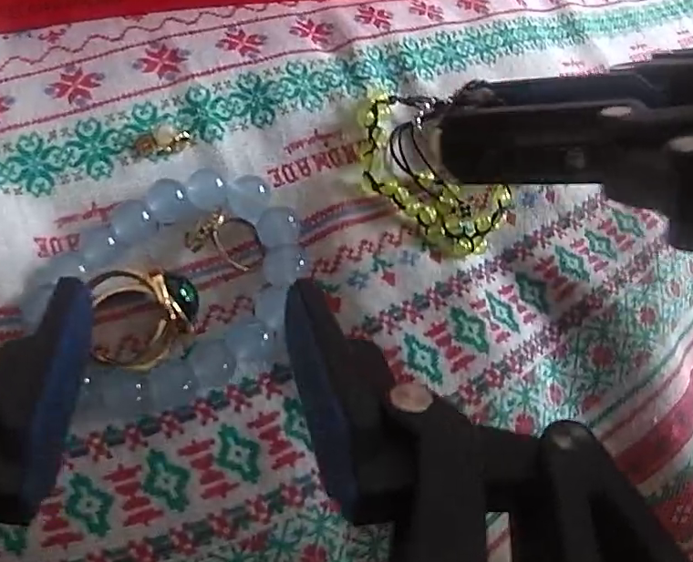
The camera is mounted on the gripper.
In terms of depth, which comes first from the camera: pixel (188, 468) or pixel (467, 445)? Answer: Pixel (467, 445)
In terms of depth, which comes first from the camera: pixel (537, 412) or pixel (296, 494)? Answer: Pixel (296, 494)
In terms of depth, which comes first from the camera: pixel (40, 473) or pixel (206, 377)? Answer: Pixel (40, 473)
Distance of pixel (139, 250) from the lens? Report lengths in cm. Answer: 14 cm
What distance separates pixel (188, 468) from pixel (537, 412)? Report lengths in cm. Answer: 10 cm
Measure pixel (139, 250) to pixel (296, 494), straight line. Report lengths in cm. Answer: 7 cm
Length of the straight line joining pixel (40, 473) and pixel (467, 445)? Report lengths in cm. Answer: 6 cm
